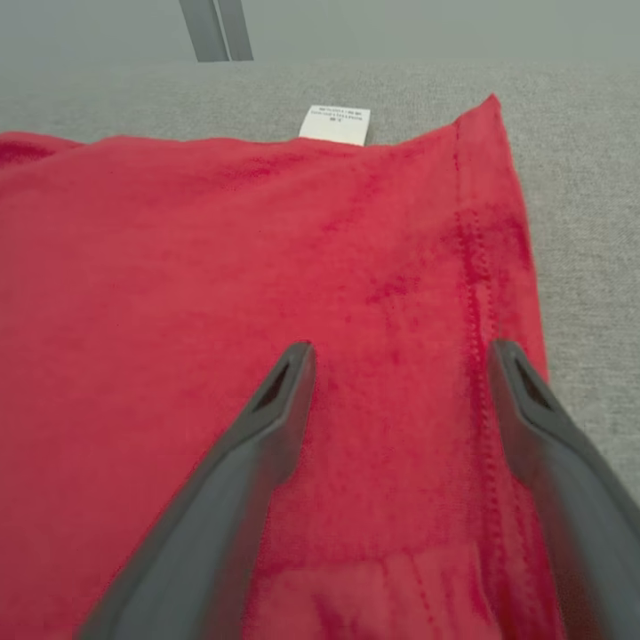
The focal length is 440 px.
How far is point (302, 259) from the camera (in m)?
0.14
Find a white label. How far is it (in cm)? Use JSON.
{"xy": [335, 123], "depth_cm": 18.6}
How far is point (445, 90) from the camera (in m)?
0.24
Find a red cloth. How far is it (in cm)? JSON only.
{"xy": [75, 287], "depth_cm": 12.9}
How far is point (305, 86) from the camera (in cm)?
24.2
